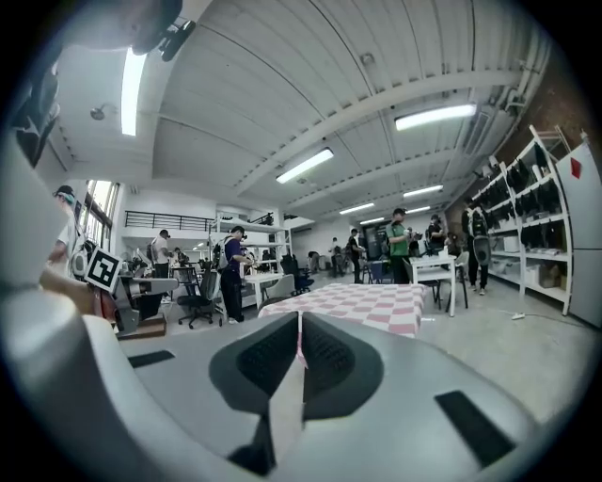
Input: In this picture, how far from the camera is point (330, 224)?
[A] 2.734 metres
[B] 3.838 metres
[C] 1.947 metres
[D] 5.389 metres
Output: [D] 5.389 metres
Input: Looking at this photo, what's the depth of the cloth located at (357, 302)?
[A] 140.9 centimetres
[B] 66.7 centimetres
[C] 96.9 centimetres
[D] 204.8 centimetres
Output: [B] 66.7 centimetres
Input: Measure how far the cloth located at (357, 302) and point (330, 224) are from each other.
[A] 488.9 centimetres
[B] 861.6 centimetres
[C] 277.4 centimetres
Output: [A] 488.9 centimetres
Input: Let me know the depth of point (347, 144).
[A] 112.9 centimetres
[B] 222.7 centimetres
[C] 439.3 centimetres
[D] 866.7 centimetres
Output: [B] 222.7 centimetres
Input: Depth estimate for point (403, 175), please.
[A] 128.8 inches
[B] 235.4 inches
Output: [A] 128.8 inches
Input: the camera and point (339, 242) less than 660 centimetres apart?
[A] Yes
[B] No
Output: [A] Yes
